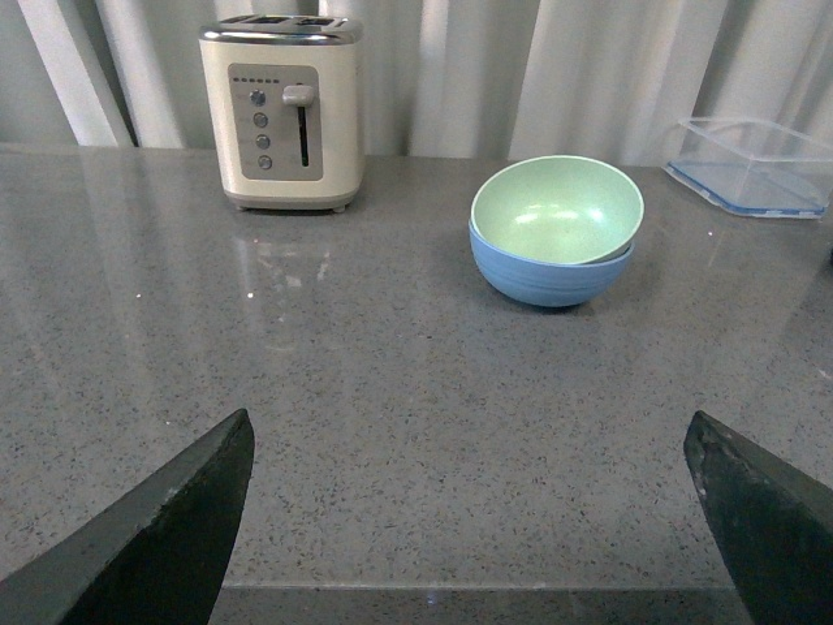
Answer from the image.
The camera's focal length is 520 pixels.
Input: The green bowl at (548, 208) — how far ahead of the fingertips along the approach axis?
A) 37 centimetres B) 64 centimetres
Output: A
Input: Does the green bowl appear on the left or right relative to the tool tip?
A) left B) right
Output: B
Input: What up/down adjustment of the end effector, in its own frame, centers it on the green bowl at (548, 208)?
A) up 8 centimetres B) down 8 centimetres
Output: B
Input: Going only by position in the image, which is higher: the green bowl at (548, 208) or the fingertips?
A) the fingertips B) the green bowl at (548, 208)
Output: B
